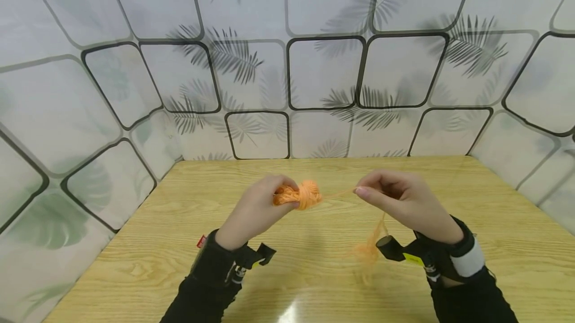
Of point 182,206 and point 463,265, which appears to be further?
point 182,206

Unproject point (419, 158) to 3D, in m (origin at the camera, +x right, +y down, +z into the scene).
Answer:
(0.428, -0.009, 0.694)

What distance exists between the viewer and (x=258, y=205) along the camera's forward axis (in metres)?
0.286

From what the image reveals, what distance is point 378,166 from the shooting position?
2.255 feet

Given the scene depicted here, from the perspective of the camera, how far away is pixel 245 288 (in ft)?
1.278

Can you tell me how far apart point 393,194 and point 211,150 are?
1.967 feet

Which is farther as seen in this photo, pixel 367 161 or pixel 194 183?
pixel 367 161

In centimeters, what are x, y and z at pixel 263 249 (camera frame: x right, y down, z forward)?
(-3.5, 14.7, 32.0)

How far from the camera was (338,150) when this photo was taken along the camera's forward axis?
70.9 centimetres

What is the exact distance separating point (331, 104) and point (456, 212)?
43.1cm

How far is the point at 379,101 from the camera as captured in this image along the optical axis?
60.8 cm

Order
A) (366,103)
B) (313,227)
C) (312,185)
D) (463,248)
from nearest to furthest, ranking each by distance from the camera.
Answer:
1. (463,248)
2. (312,185)
3. (313,227)
4. (366,103)

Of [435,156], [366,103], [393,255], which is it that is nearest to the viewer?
[393,255]

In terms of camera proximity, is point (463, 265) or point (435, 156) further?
point (435, 156)

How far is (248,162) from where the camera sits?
73.8 centimetres

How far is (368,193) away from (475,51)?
1.867ft

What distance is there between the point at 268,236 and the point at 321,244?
11.4 cm

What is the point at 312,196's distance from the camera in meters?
0.350

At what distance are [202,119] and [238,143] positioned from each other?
0.134 m

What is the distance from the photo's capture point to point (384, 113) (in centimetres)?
62.8

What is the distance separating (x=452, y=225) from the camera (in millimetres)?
240

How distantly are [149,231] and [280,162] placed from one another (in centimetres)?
41.8

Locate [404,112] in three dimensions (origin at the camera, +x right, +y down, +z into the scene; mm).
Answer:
(344, -156, 629)
